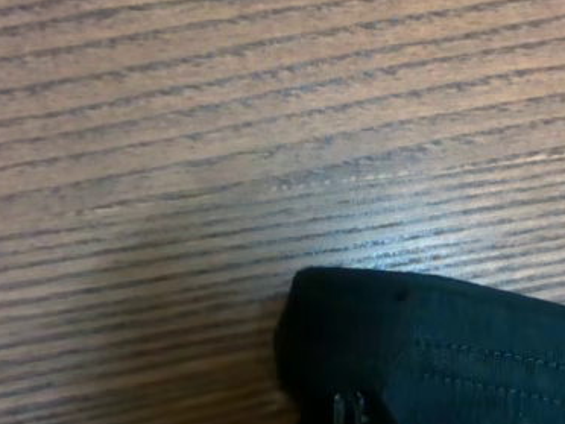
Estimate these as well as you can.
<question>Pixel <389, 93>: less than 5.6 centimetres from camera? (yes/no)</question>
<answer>No</answer>
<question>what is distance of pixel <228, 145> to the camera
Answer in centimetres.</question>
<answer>11.4 centimetres from the camera.</answer>
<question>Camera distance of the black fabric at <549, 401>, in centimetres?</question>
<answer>9.8 centimetres.</answer>
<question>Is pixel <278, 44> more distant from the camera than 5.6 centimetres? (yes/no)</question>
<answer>Yes</answer>
